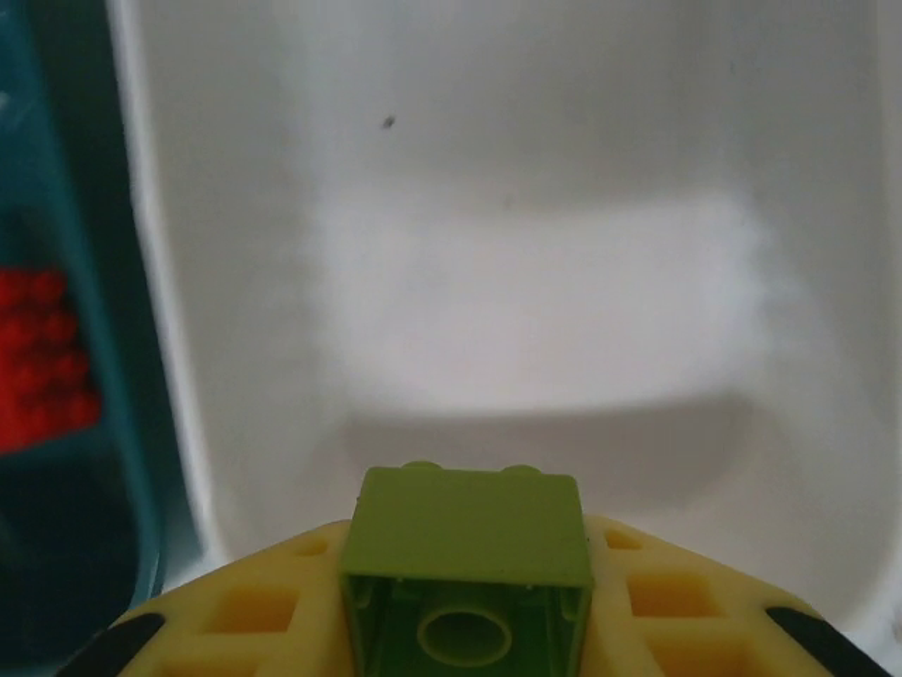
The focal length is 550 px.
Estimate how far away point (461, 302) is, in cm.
18.3
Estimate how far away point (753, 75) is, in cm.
14.6
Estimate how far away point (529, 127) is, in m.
0.173
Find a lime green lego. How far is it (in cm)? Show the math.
Position in the image: (465, 571)
Opposite edges: (340, 569), (591, 569)
Size in pixels = 591 - 340 = 251 px
Actual size ≈ 3.2 cm
Distance from the camera = focal length * actual size / size in pixels = 550 * 3.2 / 251 = 7.0 cm
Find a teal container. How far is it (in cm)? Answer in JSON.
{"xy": [92, 499], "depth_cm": 22.5}
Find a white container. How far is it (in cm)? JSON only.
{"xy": [581, 239], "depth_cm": 17.2}
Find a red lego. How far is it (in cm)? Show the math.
Position in the image: (48, 395)
Opposite edges: (50, 271), (50, 437)
Size in pixels = 437 - 271 = 166 px
Actual size ≈ 6.3 cm
Distance from the camera = focal length * actual size / size in pixels = 550 * 6.3 / 166 = 20.9 cm
